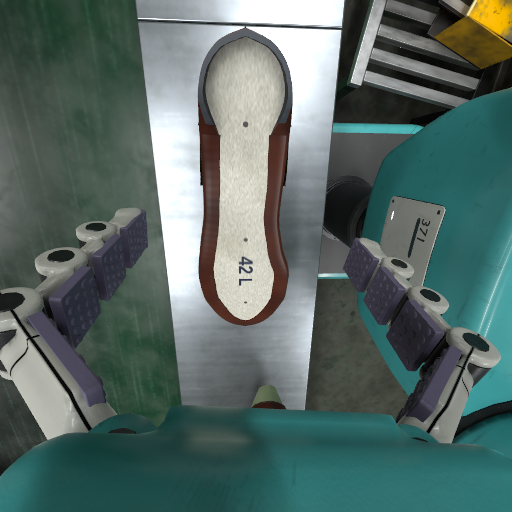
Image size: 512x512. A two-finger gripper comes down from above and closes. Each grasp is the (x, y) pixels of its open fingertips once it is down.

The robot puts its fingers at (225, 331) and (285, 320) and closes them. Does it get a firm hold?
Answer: No

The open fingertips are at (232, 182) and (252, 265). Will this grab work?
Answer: No

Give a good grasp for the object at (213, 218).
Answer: [[197, 231], [285, 230]]

